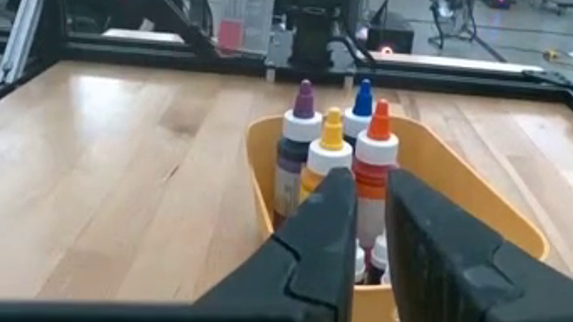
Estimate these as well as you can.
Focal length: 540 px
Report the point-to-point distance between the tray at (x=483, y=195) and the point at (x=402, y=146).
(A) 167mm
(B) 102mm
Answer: (B) 102mm
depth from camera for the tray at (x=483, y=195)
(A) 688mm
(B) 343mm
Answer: (B) 343mm
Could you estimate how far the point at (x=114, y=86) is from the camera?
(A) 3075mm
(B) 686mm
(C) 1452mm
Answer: (B) 686mm
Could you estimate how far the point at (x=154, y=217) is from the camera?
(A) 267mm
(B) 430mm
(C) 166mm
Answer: (B) 430mm
